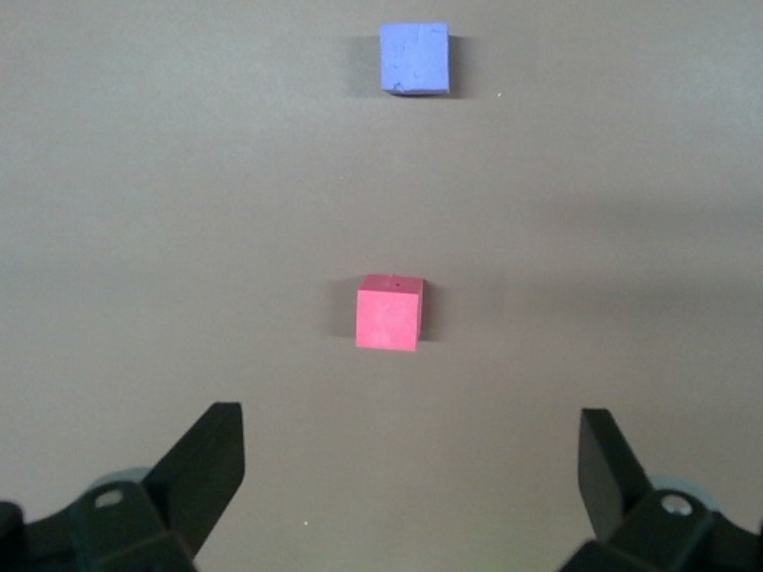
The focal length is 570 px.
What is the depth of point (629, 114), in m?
0.577
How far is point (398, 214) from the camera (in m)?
0.599
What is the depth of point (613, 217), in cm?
59.4
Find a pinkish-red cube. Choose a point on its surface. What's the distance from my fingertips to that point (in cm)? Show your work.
Where the fingertips would meet: pixel (412, 440), depth ≈ 16.4 cm
Pinkish-red cube: pixel (389, 298), depth ≈ 55.5 cm
Ahead = object depth - fingertip depth = 55.5 - 16.4 = 39.1 cm
Right of the fingertips ≈ -4.6 cm
Down from the fingertips ≈ 0.9 cm
Total distance = √(ahead² + right² + down²) = √(39.1² + (-4.6)² + 0.9²) = 39.4 cm
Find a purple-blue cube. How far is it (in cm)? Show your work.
Location: (416, 49)
Opposite edges: (414, 24), (416, 95)
Size in pixels = √((416 - 414)² + (95 - 24)²) = 71 px
True size ≈ 6.3 cm
Depth = focal length × true size / size in pixels = 570 × 6.3 / 71 = 50.6 cm
